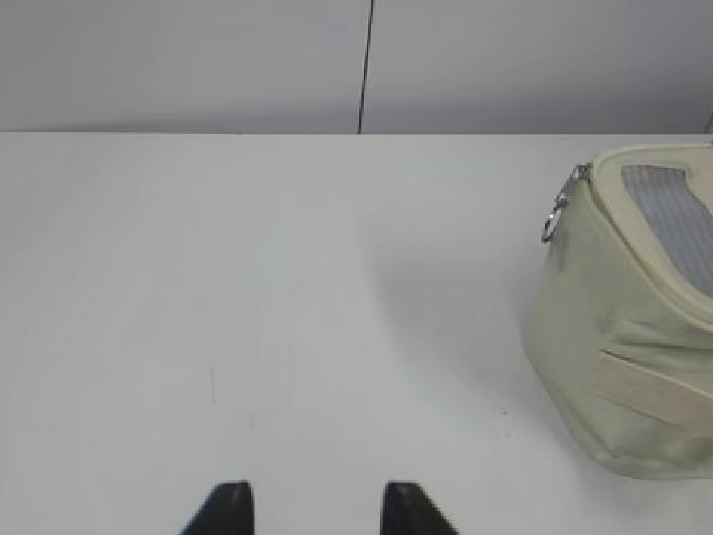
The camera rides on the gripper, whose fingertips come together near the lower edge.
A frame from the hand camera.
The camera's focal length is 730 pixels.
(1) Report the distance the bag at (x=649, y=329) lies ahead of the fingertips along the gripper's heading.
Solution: 19.4 cm.
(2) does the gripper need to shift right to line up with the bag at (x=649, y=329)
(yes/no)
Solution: Yes.
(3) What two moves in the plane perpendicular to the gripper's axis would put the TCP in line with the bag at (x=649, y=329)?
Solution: 14.4 cm right / 3.4 cm down.
